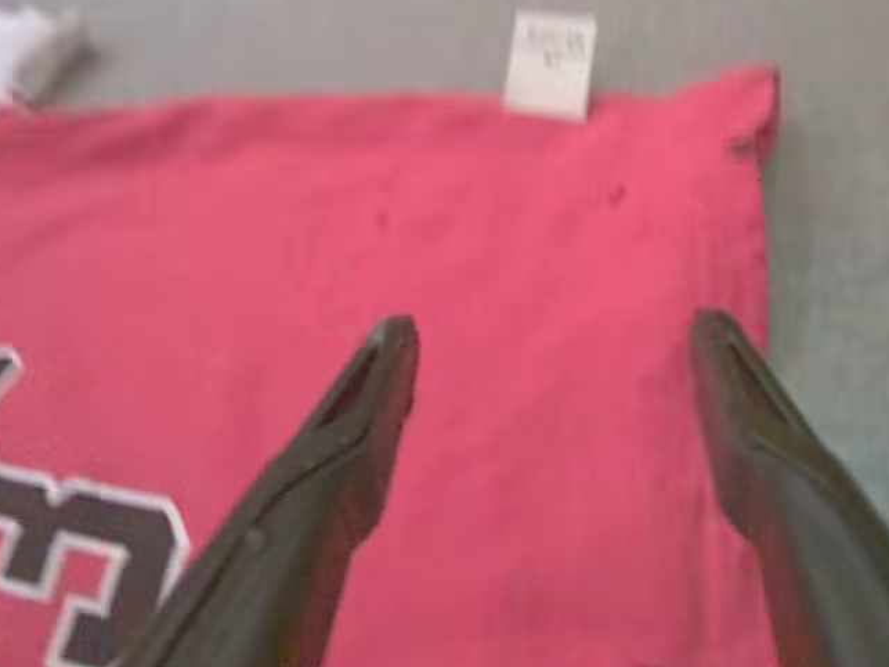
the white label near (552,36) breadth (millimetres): 25
